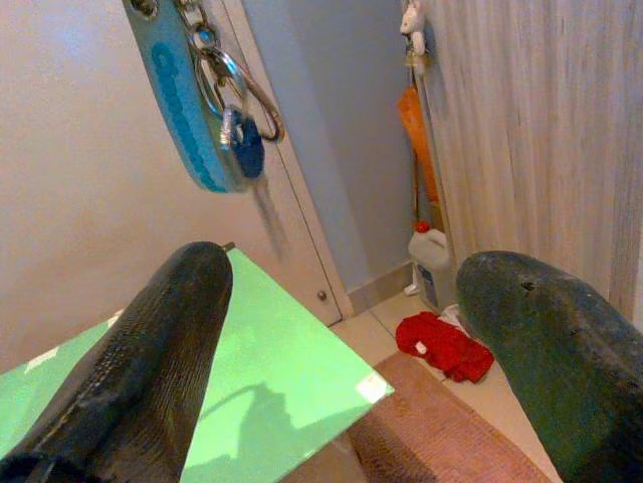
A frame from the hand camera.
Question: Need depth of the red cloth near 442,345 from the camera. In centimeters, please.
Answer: roughly 102.6 centimeters

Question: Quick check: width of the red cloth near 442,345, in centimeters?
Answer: roughly 12.2 centimeters

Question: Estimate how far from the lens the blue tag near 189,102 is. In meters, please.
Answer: roughly 0.111 meters

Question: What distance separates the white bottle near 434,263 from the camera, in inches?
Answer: roughly 41.4 inches

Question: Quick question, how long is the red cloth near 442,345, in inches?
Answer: roughly 10.4 inches

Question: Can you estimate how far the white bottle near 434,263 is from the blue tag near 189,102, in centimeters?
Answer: roughly 100.3 centimeters

